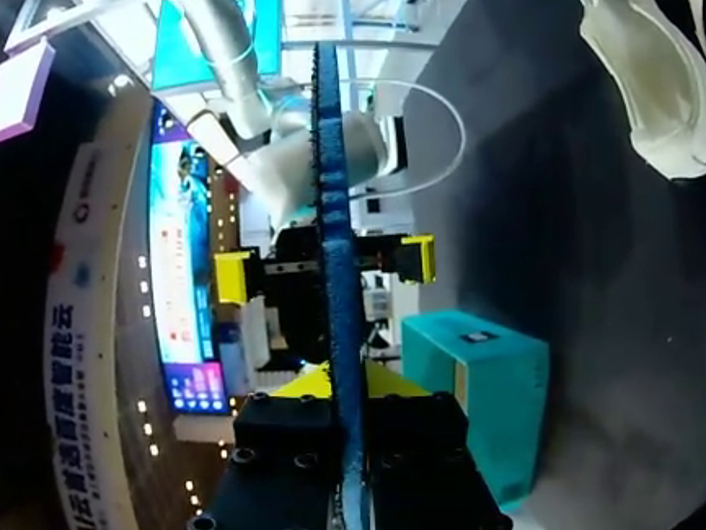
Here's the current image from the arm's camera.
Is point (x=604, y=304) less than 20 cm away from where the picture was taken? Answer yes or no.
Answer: No.
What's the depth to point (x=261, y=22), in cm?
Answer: 128.8 cm.
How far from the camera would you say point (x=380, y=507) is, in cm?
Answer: 5.9 cm.
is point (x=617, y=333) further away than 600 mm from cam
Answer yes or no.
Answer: No.
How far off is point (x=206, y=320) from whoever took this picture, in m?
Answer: 7.001 m.
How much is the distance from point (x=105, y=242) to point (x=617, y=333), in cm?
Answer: 616.0 cm.
